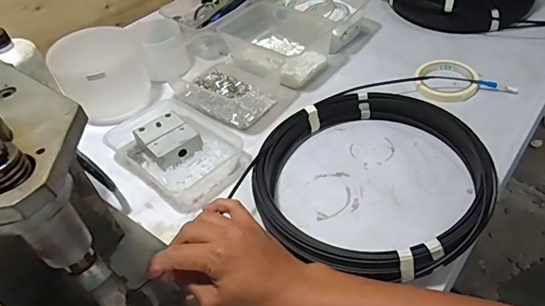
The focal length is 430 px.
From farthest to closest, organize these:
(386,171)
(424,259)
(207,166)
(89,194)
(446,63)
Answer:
(446,63), (207,166), (386,171), (89,194), (424,259)

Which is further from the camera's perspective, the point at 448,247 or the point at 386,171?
the point at 386,171

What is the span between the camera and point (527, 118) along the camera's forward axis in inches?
22.48

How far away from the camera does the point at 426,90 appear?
621 millimetres

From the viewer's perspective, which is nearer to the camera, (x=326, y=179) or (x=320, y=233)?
(x=320, y=233)

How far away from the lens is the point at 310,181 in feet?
1.800

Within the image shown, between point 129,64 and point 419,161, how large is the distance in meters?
0.451

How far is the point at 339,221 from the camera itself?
495mm

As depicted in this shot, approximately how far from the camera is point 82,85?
63.6 cm

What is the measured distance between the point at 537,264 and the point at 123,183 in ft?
3.608

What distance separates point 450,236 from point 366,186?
13.9 centimetres

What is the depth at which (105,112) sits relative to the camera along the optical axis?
26.12 inches

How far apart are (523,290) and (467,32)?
0.761 m

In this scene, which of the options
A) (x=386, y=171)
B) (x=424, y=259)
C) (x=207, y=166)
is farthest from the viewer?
(x=207, y=166)

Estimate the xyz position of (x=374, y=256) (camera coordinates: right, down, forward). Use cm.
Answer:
(9.9, 9.9, 40.6)

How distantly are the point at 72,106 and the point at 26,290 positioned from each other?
19.8 centimetres

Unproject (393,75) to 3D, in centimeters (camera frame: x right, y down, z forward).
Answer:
(19.3, -12.3, 65.7)

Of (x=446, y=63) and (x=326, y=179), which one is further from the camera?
(x=446, y=63)

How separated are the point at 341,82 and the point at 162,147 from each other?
0.955 ft

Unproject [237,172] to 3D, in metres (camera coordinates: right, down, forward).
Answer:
(-0.044, 0.026, 0.578)

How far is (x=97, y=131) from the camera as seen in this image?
64.8cm

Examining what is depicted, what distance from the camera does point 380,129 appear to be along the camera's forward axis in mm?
588

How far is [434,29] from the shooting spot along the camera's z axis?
0.741 m
